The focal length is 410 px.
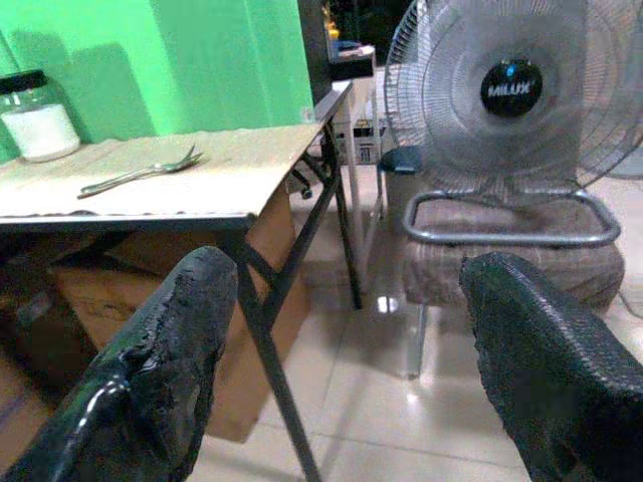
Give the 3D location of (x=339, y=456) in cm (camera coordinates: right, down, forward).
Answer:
(4.3, 47.1, 86.9)

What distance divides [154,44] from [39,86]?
25.6cm

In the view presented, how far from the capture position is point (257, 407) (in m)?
0.962

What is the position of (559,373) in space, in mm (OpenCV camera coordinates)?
(38, 22, 64)

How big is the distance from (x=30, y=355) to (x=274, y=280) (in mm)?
686

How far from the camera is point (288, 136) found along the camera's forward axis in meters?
0.644

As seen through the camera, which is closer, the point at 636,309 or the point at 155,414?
the point at 155,414

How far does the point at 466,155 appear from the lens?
73.8cm

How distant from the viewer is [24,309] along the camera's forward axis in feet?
3.054

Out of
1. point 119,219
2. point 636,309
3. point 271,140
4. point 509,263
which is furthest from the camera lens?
point 636,309

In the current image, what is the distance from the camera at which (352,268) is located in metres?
1.174

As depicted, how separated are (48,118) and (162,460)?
907mm

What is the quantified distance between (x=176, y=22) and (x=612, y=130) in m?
0.722

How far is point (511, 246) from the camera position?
0.753 meters

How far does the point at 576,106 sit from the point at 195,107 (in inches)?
25.16

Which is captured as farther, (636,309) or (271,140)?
(636,309)

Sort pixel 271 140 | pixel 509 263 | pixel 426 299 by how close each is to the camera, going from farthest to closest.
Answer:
pixel 426 299
pixel 271 140
pixel 509 263

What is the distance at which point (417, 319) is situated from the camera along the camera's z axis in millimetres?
945

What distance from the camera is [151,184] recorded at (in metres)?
0.558

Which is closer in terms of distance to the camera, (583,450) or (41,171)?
(583,450)

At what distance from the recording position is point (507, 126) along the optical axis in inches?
26.50

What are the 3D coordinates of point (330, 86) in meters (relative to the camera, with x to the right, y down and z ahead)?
(0.023, -0.314, 0.856)

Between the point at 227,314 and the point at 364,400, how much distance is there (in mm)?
957
